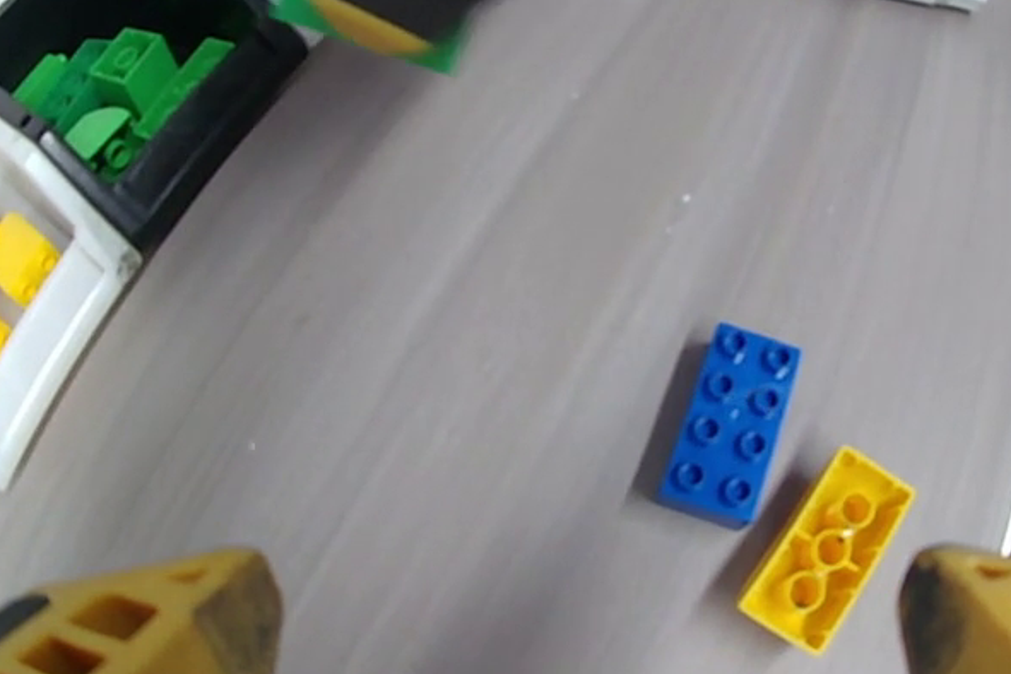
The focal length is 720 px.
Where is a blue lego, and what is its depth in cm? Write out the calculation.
Pixel: (729, 431)
Edge pixels: (687, 411), (775, 441)
Span in the image = √((775 − 687)² + (441 − 411)²) = 93 px
Actual span ≈ 3.0 cm
Depth = focal length × actual span / span in the image = 720 × 3.0 / 93 = 23.2 cm
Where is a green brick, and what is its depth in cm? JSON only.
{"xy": [135, 67], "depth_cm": 27.8}
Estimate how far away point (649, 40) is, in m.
0.335
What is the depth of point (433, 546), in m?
0.223
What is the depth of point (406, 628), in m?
0.208
